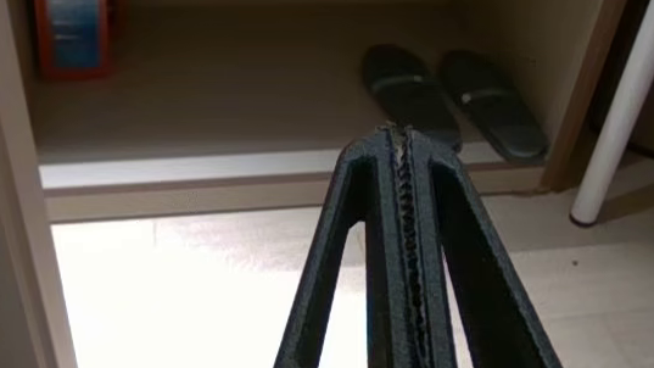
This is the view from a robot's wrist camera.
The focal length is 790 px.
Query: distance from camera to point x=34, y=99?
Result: It's roughly 124.0 cm from the lens.
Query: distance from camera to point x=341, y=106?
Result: It's roughly 130.1 cm from the lens.
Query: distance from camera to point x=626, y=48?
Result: It's roughly 129.9 cm from the lens.
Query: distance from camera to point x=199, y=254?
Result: It's roughly 110.9 cm from the lens.
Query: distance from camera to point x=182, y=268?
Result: It's roughly 109.0 cm from the lens.
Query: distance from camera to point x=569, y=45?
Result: It's roughly 117.9 cm from the lens.
